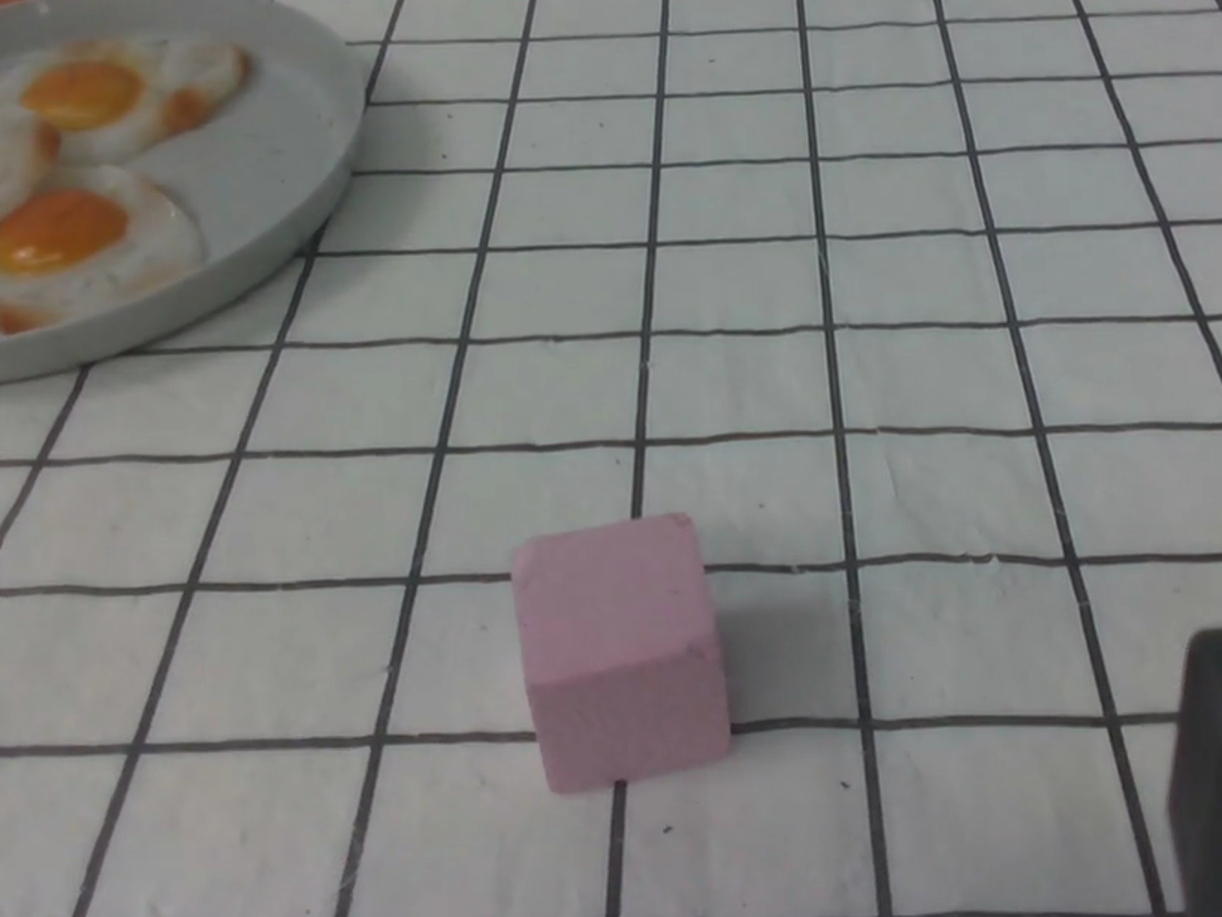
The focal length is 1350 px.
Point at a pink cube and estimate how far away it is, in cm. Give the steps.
Position in the image: (627, 694)
Endpoints: (596, 528), (644, 776)
Apparent span = √((644 - 596)² + (776 - 528)²) = 253 px
True span ≈ 4.8 cm
Distance from the camera = focal length × true span / apparent span = 1350 × 4.8 / 253 = 25.6 cm
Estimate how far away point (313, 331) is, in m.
0.36
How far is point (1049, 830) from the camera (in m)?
0.25
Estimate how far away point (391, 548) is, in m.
0.30
